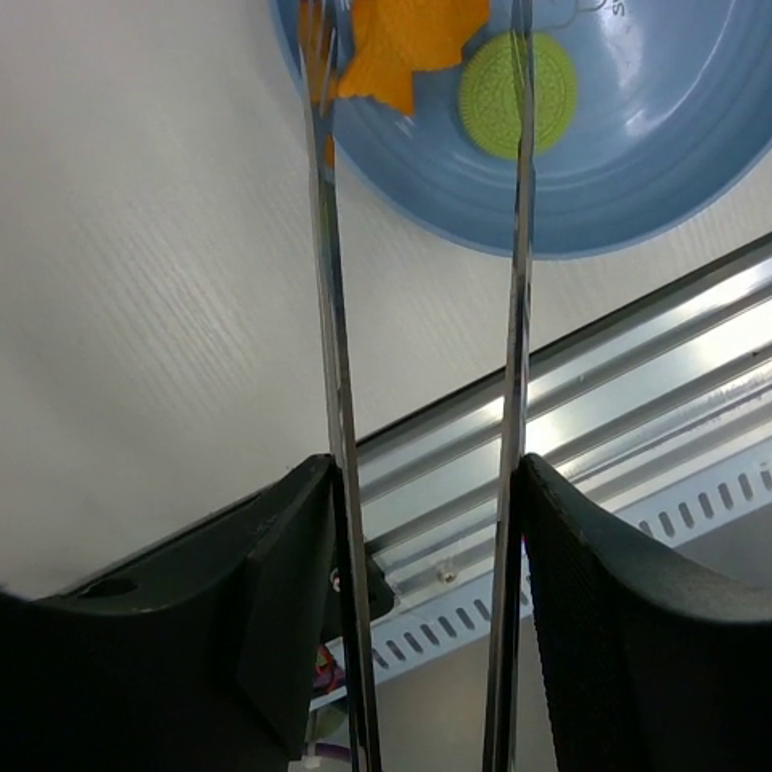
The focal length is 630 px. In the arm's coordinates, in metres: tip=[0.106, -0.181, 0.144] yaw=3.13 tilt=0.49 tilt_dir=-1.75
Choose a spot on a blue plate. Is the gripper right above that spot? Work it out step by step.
Blue plate: pixel (692, 84)
Where the gripper would land: (399, 313)
Gap right in the picture ≈ 0.114 m
Gap up in the picture ≈ 0.090 m
Picture right, in the arm's axes = (cos(yaw), sin(yaw)) = (cos(3.13), sin(3.13)) = (-1.000, 0.012)
Picture up, in the arm's axes = (-sin(yaw), cos(yaw)) = (-0.012, -1.000)
Move = gap right * picture right + gap up * picture up = 0.114 * (-1.000, 0.012) + 0.090 * (-0.012, -1.000) = (-0.115, -0.089) m
Goal = tip + move = (0.106, -0.181) + (-0.115, -0.089) = (-0.009, -0.270) m
Distance to move = sqrt((-0.115)^2 + (-0.089)^2) = 0.145 m
Lined up (within 0.02 m)? 0.145 >= 0.02, so no
